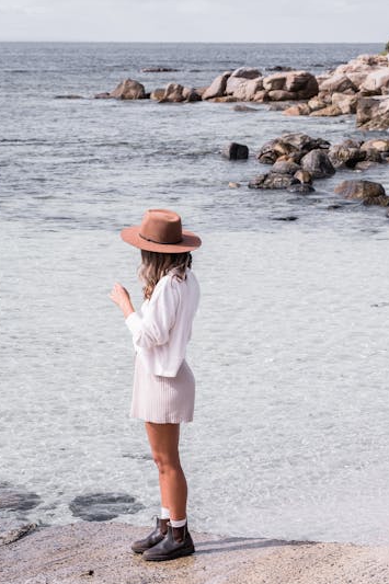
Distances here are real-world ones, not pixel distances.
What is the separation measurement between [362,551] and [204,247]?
474 inches

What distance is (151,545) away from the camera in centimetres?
529

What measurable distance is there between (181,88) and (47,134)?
1943 centimetres

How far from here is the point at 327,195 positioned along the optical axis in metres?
22.9

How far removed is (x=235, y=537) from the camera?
19.1 feet

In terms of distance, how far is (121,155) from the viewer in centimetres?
3130

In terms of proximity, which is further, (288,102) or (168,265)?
(288,102)

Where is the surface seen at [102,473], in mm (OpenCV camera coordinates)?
(-686, 1357, 7411)

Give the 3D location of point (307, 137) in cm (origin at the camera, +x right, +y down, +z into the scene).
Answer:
(335, -458, 2920)

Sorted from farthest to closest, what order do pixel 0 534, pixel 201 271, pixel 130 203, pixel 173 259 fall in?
pixel 130 203 > pixel 201 271 > pixel 0 534 > pixel 173 259

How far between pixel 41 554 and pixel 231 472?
227cm

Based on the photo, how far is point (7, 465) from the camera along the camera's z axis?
756 cm

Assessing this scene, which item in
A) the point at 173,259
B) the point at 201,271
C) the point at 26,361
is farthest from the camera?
the point at 201,271

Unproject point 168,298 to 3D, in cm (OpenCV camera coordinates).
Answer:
(-12, 3, 467)

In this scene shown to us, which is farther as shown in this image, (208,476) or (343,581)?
(208,476)

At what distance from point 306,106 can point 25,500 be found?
40.7 metres

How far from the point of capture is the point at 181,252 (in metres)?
4.67

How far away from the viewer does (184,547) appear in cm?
523

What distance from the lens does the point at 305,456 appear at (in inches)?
308

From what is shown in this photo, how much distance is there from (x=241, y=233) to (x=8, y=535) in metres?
12.7

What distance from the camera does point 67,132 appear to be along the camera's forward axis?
130ft

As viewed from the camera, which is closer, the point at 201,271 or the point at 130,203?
the point at 201,271

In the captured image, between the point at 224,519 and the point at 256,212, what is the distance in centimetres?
1458
